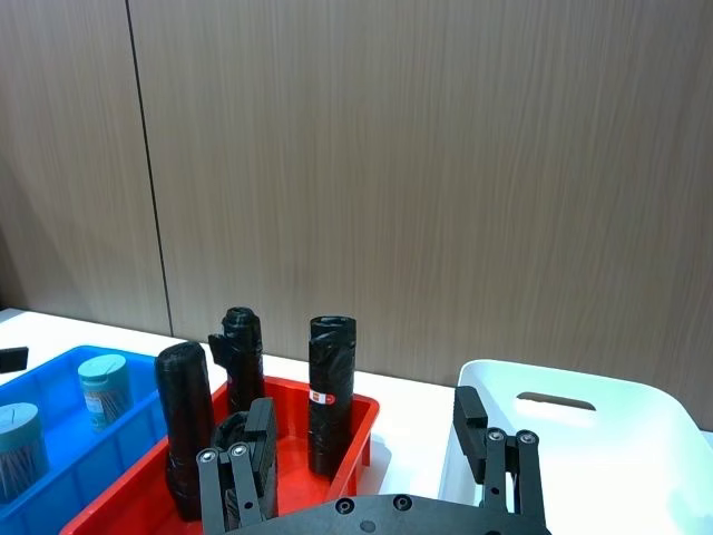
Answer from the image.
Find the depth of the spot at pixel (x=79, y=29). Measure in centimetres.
That's 61.6 cm.
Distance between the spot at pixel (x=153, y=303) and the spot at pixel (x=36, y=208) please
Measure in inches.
That's roughly 10.3 in.
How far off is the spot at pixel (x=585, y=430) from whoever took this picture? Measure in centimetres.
Roughly 44.3 cm from the viewpoint.
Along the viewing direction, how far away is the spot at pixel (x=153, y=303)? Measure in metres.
I'd say 0.735 m.
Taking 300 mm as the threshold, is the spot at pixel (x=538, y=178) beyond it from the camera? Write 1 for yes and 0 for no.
1
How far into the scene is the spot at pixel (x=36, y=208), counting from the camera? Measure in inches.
29.2 in or so.
